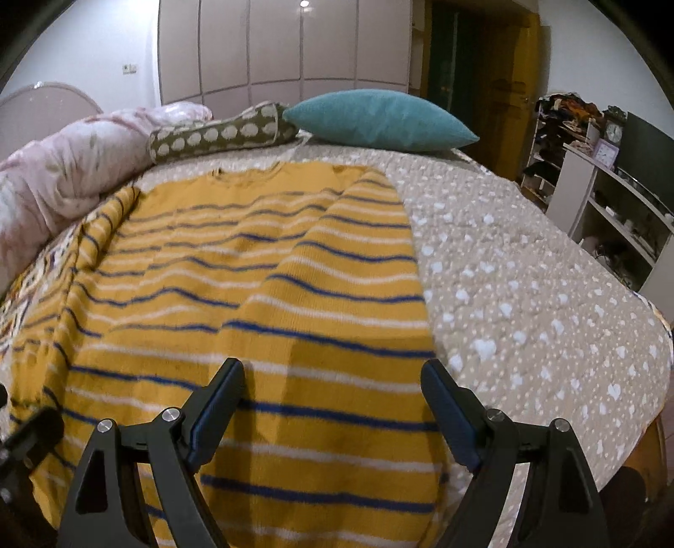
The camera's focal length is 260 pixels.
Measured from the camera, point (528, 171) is 161.1 cm away.
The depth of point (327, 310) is 16.0 cm.
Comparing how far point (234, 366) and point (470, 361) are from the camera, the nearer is point (234, 366).
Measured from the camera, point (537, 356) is 14.8 cm away.
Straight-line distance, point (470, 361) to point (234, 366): 14.4 cm.
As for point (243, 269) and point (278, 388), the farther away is point (243, 269).
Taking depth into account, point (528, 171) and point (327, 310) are 248.7 cm apart.
